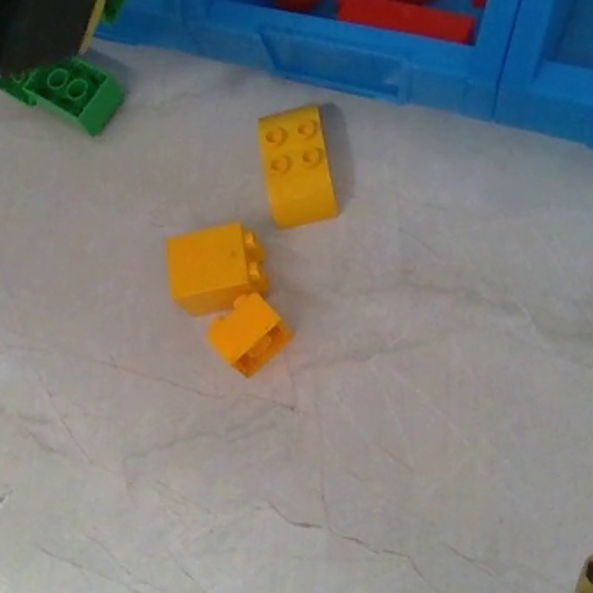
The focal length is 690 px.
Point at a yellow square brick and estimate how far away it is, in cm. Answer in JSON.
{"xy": [215, 264], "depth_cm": 32.6}
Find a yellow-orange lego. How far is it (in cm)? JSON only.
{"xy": [292, 145], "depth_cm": 34.4}
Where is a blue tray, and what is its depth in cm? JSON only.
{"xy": [507, 76], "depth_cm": 28.1}
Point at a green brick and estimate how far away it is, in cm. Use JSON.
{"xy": [71, 88], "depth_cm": 38.9}
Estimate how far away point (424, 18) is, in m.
0.326
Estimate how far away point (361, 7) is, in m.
0.339
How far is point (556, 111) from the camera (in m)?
0.289
